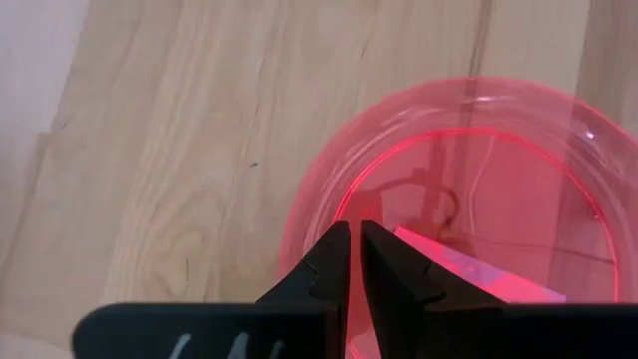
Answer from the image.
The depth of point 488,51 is 0.16 m.
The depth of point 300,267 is 0.07 m.
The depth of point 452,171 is 0.15 m.
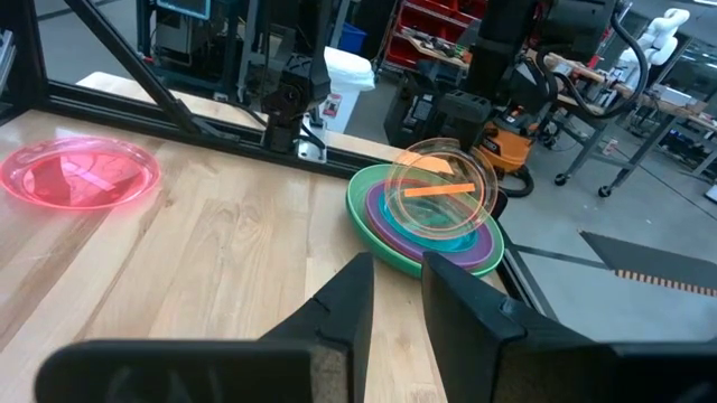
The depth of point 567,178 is 3.45 m.
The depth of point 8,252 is 0.34 m.
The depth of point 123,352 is 0.03 m.
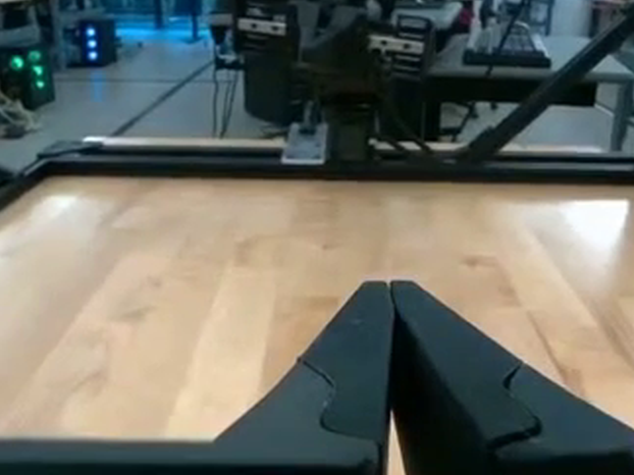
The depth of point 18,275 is 0.53 m.
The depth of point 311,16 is 0.57 m.
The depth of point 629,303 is 0.49 m.
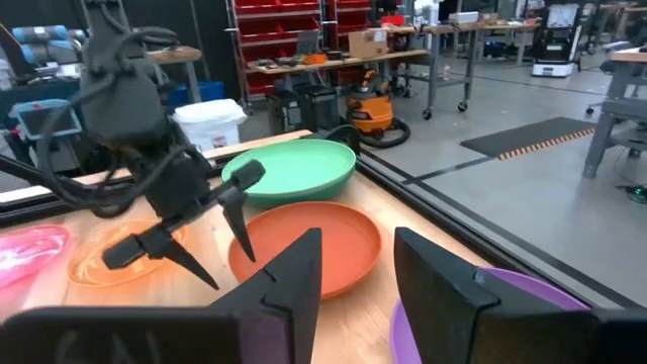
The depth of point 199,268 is 0.35 m.
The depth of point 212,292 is 0.39 m.
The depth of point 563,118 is 3.38 m.
